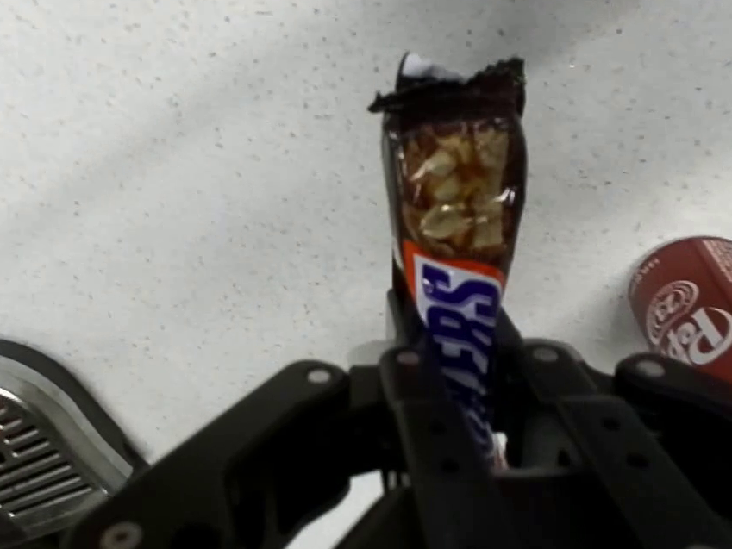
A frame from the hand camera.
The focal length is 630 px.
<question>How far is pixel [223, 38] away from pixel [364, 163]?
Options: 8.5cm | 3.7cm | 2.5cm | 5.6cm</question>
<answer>8.5cm</answer>
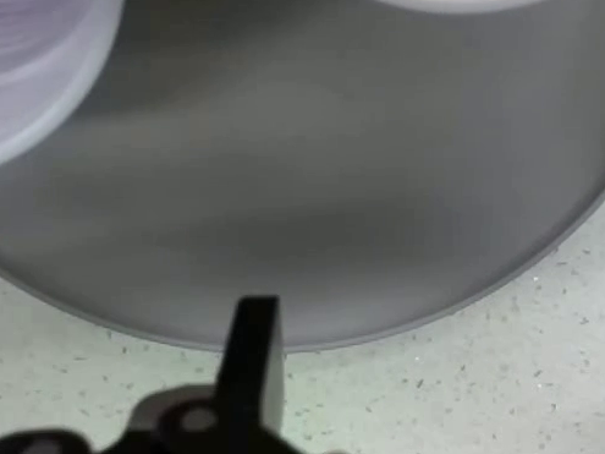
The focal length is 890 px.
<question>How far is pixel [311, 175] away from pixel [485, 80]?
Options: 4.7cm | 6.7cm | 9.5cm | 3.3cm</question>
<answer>6.7cm</answer>
